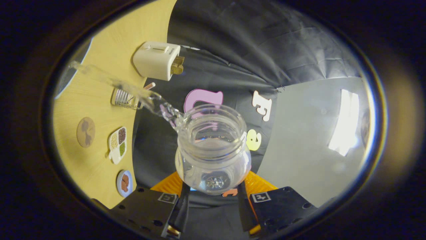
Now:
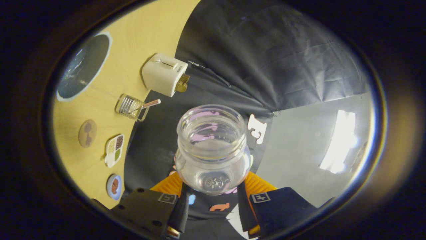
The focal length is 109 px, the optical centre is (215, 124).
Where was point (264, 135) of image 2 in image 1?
[270, 112]
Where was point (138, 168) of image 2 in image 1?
[147, 159]
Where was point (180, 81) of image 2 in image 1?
[175, 63]
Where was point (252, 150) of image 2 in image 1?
[259, 127]
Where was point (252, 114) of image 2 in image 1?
[256, 91]
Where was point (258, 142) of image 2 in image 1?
[265, 119]
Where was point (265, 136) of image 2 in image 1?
[271, 113]
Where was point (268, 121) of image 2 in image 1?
[272, 97]
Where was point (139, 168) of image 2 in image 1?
[148, 158]
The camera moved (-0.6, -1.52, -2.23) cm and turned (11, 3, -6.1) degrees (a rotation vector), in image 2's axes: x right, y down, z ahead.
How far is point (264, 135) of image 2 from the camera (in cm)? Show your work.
Same point in image 1: (270, 112)
Lens distortion: too large to triangulate
Depth ≈ 126.9 cm
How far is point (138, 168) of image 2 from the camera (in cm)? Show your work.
Same point in image 1: (147, 159)
Lens distortion: too large to triangulate
Depth ≈ 57.8 cm
